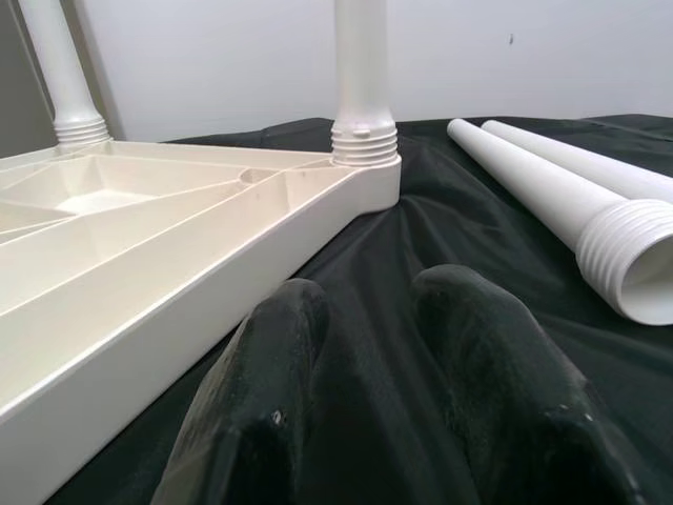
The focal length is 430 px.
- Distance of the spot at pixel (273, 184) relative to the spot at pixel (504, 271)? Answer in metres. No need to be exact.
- Roughly 0.15 meters.
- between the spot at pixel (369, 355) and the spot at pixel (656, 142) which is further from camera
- The spot at pixel (656, 142) is deeper.
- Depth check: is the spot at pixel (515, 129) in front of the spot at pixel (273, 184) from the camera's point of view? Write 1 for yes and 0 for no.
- 0
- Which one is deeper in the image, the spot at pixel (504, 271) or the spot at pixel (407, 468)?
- The spot at pixel (504, 271) is deeper.
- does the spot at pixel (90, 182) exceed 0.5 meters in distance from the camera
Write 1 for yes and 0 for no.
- 0
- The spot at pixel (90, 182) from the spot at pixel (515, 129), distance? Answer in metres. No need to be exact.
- It's about 0.40 meters.
